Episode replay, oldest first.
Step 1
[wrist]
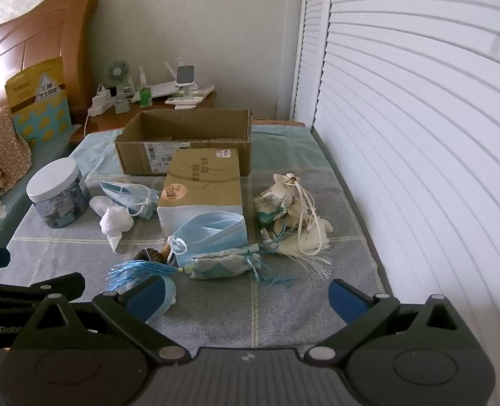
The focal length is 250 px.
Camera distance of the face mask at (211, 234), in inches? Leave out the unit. 10.2
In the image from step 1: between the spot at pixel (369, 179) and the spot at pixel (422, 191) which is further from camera spot at pixel (369, 179)
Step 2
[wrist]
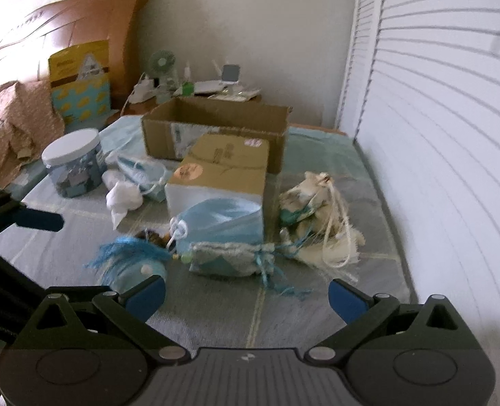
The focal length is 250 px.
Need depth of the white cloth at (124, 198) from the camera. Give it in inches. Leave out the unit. 10.5
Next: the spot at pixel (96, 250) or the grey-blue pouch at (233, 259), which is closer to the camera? grey-blue pouch at (233, 259)
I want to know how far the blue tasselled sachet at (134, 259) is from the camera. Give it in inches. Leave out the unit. 7.1
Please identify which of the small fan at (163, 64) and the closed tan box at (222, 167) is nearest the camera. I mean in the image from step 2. closed tan box
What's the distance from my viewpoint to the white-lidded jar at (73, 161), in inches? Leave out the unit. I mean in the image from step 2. 11.2
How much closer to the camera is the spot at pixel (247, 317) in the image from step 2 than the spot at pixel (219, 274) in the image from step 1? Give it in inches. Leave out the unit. 2.3
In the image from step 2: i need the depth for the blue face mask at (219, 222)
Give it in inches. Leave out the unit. 8.6
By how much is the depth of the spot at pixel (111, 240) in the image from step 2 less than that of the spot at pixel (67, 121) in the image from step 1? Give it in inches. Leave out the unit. 20.9
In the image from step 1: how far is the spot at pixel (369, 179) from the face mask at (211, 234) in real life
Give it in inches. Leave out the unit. 9.4
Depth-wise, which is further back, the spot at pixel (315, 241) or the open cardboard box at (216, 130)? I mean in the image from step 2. open cardboard box at (216, 130)
